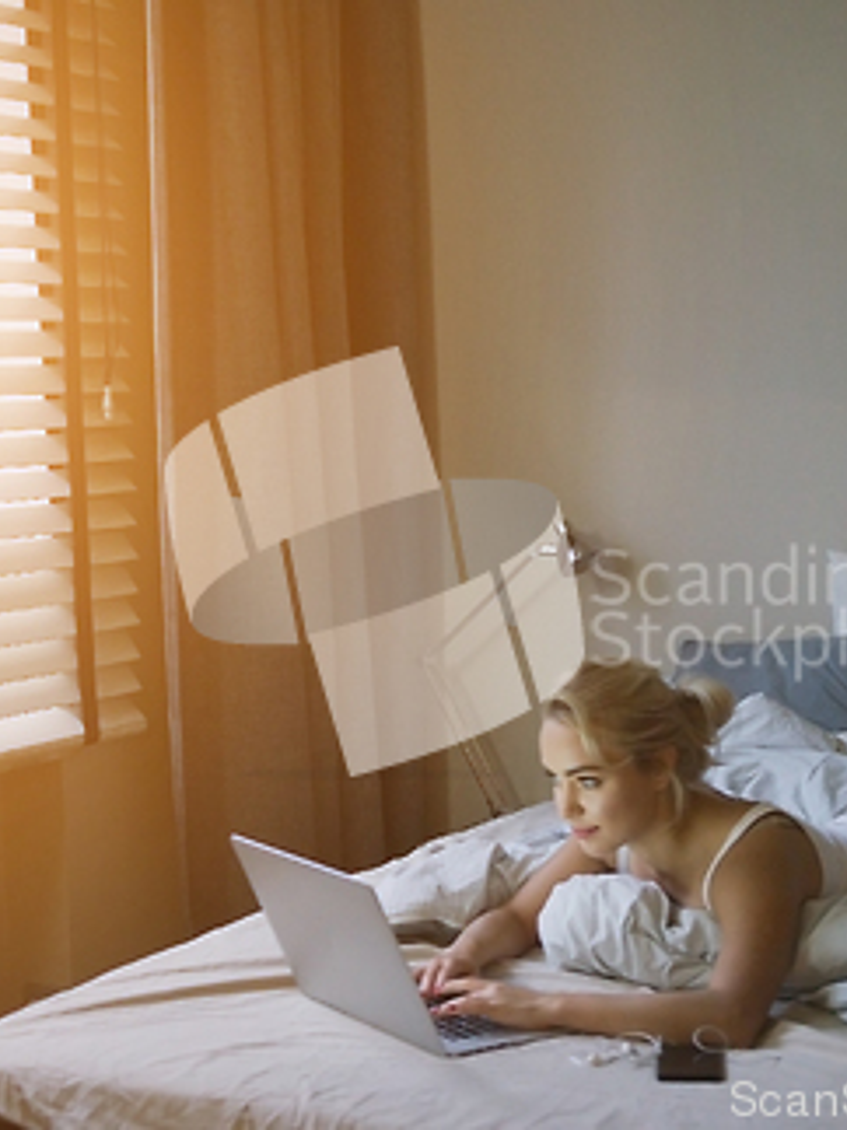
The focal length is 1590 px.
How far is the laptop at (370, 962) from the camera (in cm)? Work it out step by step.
Opposite edges: (232, 836), (482, 1052)
Actual size parallel to the image plane ≈ 39.7 cm
Apparent size = √((482 − 232)² + (1052 − 836)²) = 330 px
Distance = focal length × actual size / apparent size = 1590 × 39.7 / 330 = 191.3 cm
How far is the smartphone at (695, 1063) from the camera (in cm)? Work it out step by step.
Opposite edges: (655, 1063), (726, 1064)
Actual size parallel to the image plane ≈ 8.0 cm
Apparent size = √((726 − 655)² + (1064 − 1063)²) = 71 px
Distance = focal length × actual size / apparent size = 1590 × 8.0 / 71 = 179.2 cm
